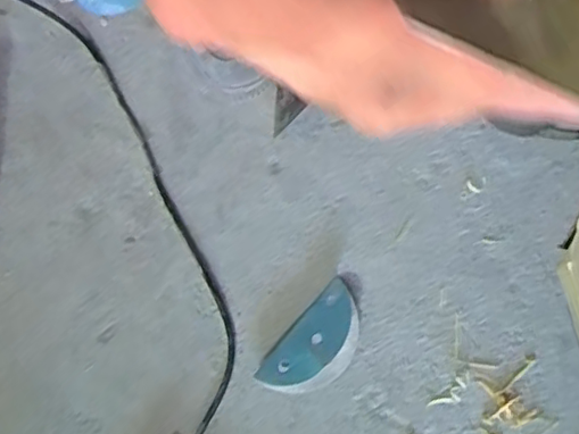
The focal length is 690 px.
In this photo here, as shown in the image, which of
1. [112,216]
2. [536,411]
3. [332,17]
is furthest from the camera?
[112,216]

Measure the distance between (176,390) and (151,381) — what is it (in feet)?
0.082

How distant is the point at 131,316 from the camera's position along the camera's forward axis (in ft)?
2.131

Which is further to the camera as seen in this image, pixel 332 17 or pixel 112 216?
pixel 112 216

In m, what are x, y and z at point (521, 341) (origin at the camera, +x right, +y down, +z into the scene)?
(0.209, 0.112, 0.615)

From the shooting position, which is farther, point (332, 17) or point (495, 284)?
point (495, 284)

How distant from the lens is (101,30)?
732 millimetres

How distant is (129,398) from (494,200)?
383mm

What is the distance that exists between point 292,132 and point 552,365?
32.5cm

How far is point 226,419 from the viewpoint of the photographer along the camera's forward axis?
2.017 ft

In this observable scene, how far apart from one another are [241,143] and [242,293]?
151mm

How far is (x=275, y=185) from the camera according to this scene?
67.7 cm

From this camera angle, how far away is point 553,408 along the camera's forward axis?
60.2 centimetres

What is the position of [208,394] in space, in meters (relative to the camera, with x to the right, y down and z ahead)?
(-0.073, 0.161, 0.623)

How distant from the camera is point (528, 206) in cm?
63.3

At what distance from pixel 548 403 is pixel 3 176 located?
0.559 meters

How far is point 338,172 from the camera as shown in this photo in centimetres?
67.2

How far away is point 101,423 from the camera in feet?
2.028

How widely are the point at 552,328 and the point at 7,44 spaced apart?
24.45 inches

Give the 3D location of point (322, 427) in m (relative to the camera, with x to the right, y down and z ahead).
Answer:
(0.030, 0.189, 0.613)

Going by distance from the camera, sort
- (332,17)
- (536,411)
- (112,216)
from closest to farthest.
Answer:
(332,17) → (536,411) → (112,216)

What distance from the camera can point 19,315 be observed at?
64.4cm

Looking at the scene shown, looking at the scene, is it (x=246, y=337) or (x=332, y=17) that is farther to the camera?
(x=246, y=337)
